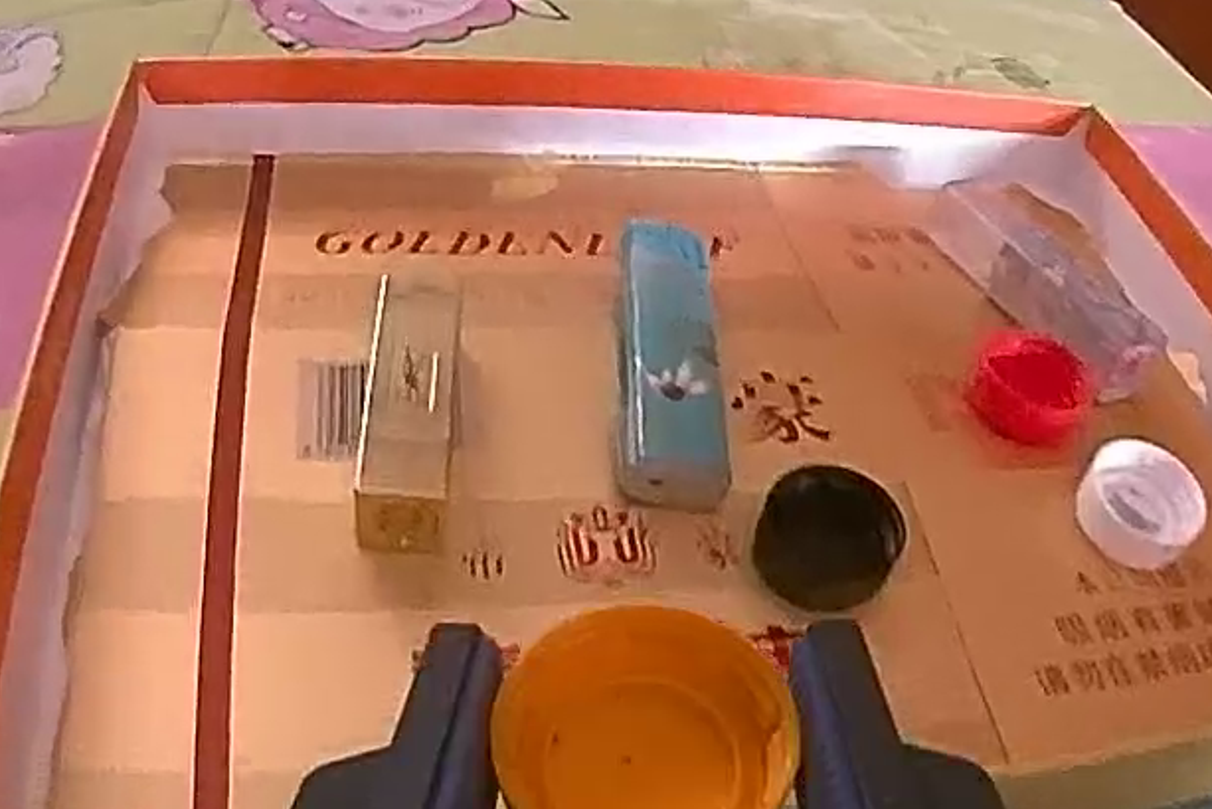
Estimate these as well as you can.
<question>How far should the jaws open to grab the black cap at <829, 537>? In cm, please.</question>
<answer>Looks like 3.0 centimeters.</answer>
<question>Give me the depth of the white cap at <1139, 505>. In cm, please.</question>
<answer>The white cap at <1139, 505> sits about 26.1 centimeters away.</answer>
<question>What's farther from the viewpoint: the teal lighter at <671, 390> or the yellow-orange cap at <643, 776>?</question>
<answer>The more distant is the teal lighter.</answer>
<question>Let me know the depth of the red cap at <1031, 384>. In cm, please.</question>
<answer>Approximately 29.8 centimeters.</answer>
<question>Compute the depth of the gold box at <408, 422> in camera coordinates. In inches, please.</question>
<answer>About 9.3 inches from the camera.</answer>
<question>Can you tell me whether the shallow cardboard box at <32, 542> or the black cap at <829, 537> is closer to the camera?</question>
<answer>The shallow cardboard box is closer.</answer>
